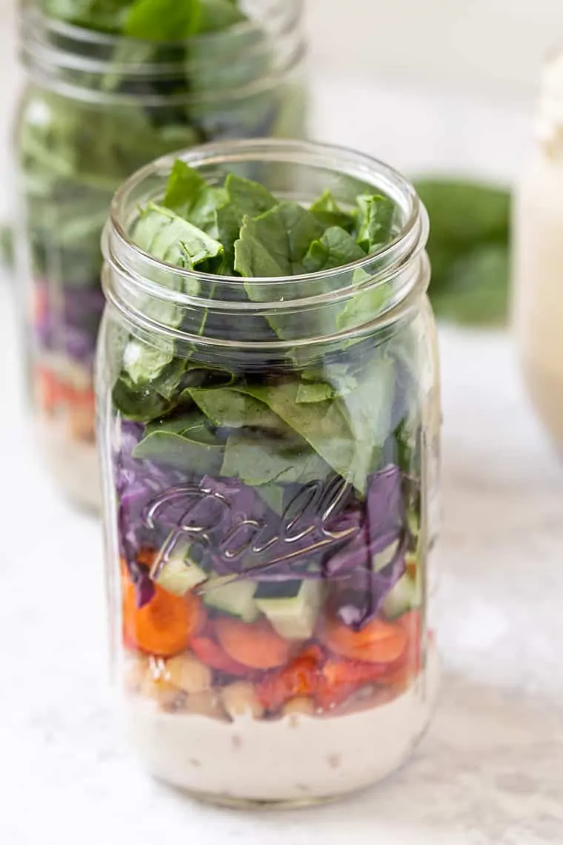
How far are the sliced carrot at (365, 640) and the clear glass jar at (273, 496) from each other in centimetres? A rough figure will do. They're about 5 centimetres apart.
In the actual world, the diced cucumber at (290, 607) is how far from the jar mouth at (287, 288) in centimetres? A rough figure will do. It's about 9 centimetres.
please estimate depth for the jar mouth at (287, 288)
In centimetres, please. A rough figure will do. Its depth is about 51 centimetres.
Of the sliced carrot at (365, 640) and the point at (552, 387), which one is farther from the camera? I'd go with the point at (552, 387).
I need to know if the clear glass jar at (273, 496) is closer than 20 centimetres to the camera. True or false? False.
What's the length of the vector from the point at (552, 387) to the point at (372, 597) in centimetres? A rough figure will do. That's roughly 17 centimetres.
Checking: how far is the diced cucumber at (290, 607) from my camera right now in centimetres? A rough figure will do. The diced cucumber at (290, 607) sits about 53 centimetres away.
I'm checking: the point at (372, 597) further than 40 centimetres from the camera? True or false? True.
